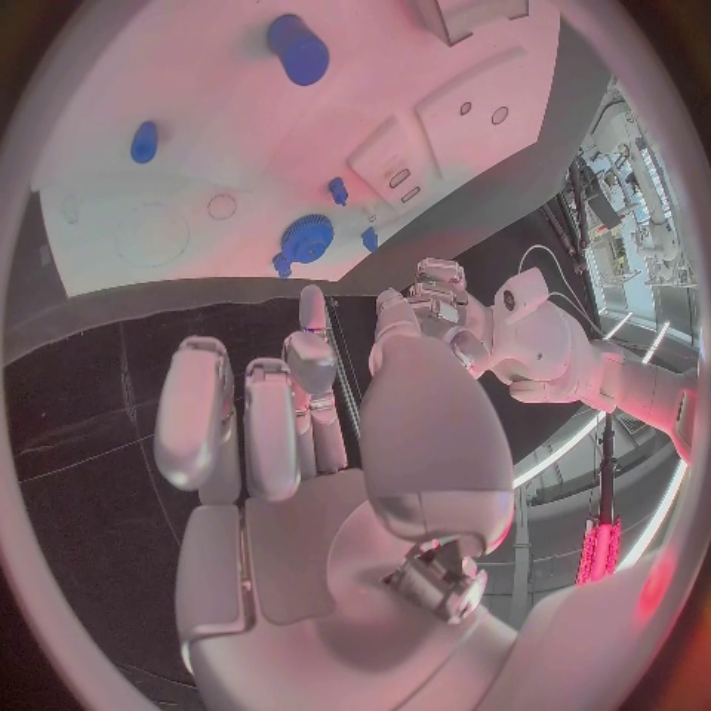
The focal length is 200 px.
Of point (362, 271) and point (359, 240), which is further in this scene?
point (362, 271)

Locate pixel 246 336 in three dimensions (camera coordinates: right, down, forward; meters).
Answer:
(-0.402, -0.057, 0.722)

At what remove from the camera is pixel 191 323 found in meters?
0.578

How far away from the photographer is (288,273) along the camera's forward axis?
22.6 cm

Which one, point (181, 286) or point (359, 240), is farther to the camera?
point (359, 240)

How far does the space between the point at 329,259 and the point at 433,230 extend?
0.201 meters

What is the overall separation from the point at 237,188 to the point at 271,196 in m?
0.038

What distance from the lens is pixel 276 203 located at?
149mm

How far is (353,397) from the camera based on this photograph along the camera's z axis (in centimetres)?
112.1

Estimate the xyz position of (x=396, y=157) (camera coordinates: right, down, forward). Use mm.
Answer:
(42, -141, 142)

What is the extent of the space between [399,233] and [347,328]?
2.828 feet

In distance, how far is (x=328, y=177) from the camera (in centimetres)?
14.8

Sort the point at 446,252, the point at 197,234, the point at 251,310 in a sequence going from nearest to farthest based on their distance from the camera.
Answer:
the point at 197,234
the point at 446,252
the point at 251,310

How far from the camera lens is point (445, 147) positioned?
0.141 m

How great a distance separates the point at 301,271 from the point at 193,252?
0.160 m

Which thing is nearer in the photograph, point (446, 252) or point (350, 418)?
point (446, 252)

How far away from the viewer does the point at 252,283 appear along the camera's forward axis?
24.8cm

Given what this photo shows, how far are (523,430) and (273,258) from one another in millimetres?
1477

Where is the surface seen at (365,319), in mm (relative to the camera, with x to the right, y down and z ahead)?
(89, -163, 1121)

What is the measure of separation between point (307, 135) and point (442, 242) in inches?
15.01

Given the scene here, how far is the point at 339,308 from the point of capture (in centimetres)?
114.4

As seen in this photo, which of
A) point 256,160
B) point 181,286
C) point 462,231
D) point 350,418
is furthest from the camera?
point 350,418

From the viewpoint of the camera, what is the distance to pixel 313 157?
0.124 metres
